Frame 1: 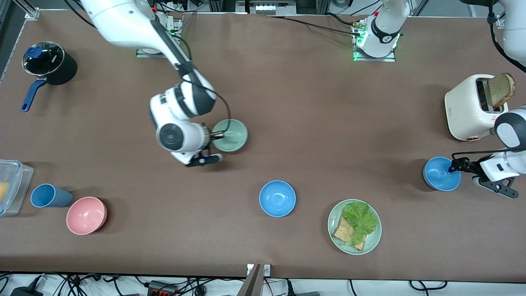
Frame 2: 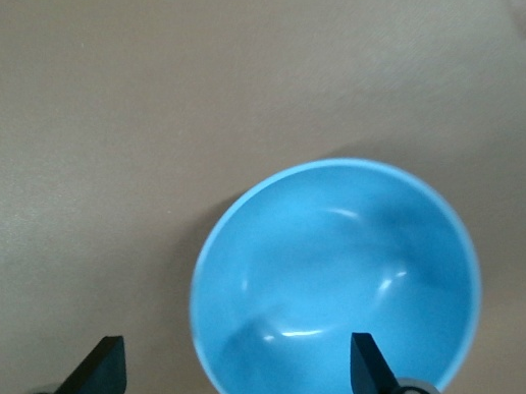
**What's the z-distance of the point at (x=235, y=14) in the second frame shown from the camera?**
Approximately 0.217 m.

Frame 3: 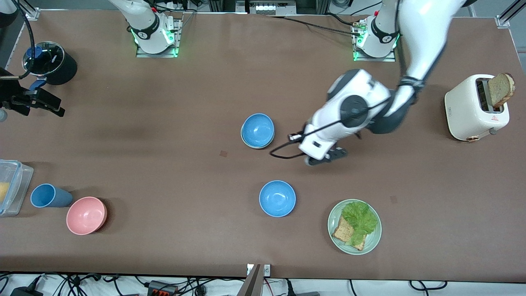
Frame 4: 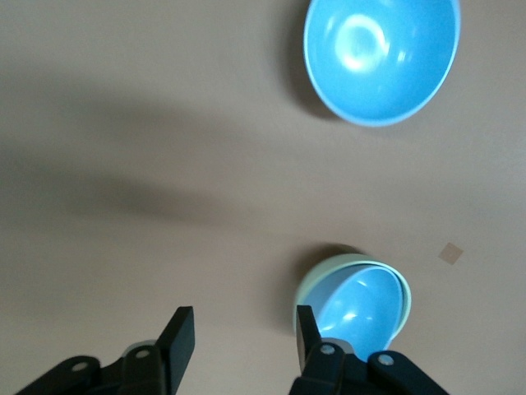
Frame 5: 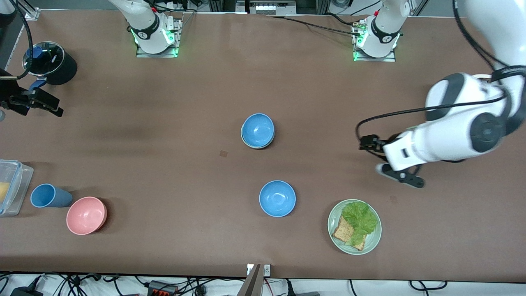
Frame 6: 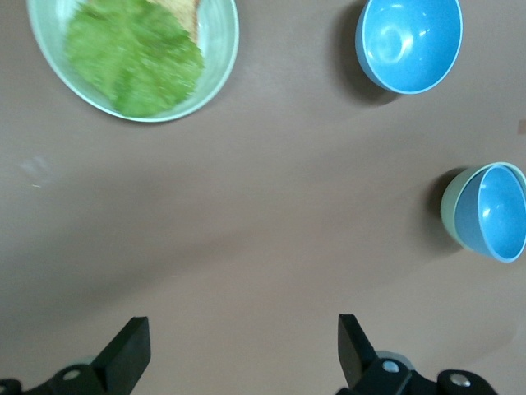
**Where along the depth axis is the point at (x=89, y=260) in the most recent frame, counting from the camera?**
The camera is 0.390 m from the point at (x=89, y=260) in the most recent frame.

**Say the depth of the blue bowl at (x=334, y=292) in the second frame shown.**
The blue bowl at (x=334, y=292) in the second frame shown sits about 0.227 m away.

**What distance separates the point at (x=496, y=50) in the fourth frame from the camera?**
I'd estimate 0.334 m.

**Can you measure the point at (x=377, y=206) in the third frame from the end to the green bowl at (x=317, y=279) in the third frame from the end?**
My estimate is 0.117 m.

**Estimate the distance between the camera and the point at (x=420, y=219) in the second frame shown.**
Maybe 0.194 m.

